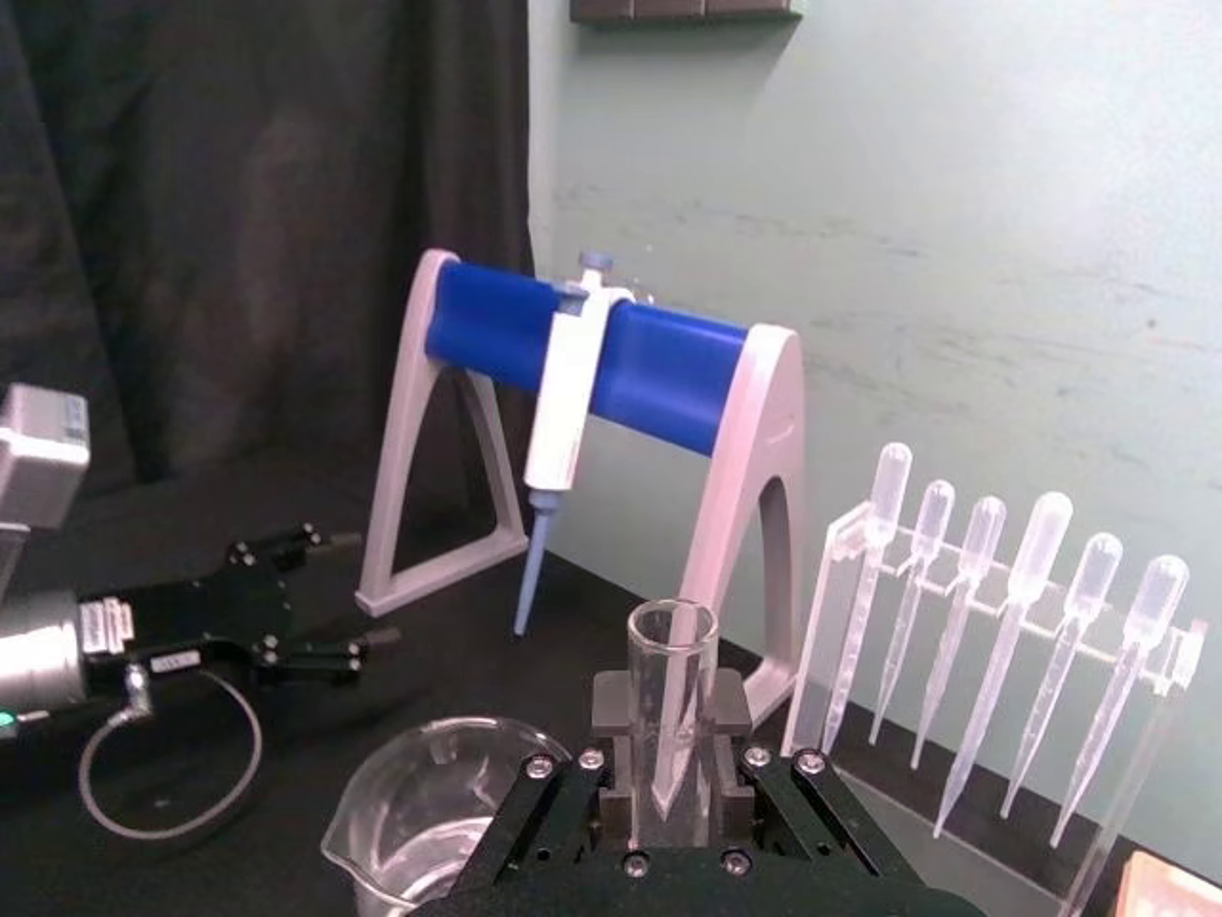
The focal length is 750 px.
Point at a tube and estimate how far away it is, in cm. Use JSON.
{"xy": [673, 631], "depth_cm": 15.0}
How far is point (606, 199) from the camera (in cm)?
88.4
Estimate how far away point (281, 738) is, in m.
0.47
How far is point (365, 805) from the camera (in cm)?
29.4
